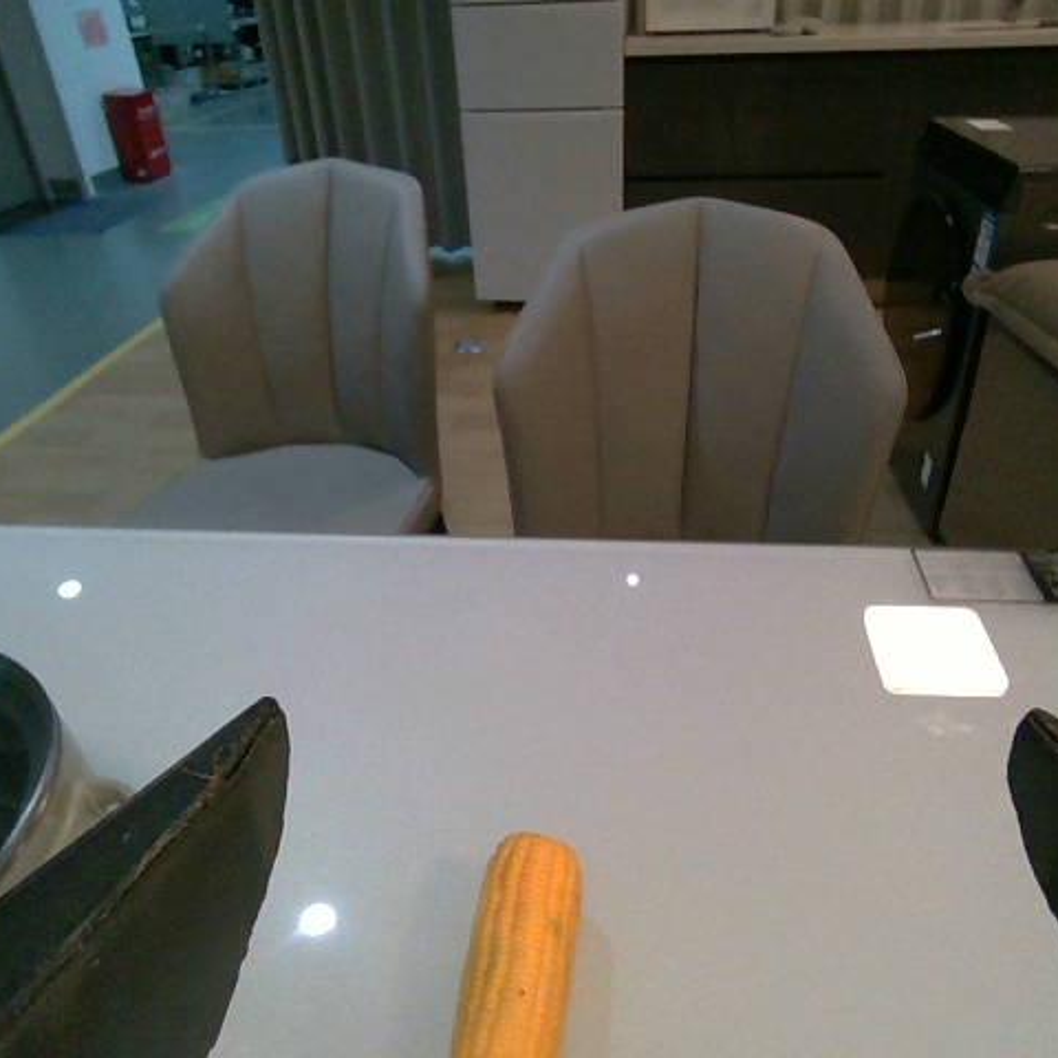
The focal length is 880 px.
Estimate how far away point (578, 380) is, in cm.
102.2
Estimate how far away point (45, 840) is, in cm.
36.3
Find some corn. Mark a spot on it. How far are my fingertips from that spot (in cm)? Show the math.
Where the fingertips would meet: pixel (644, 736), depth ≈ 10.0 cm
Corn: pixel (514, 992), depth ≈ 37.7 cm
Ahead = object depth - fingertip depth = 37.7 - 10.0 = 27.7 cm
Right of the fingertips ≈ -3.4 cm
Down from the fingertips ≈ 17.4 cm
Distance = √(ahead² + right² + down²) = √(27.7² + (-3.4)² + 17.4²) = 32.9 cm
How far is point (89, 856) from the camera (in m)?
0.073
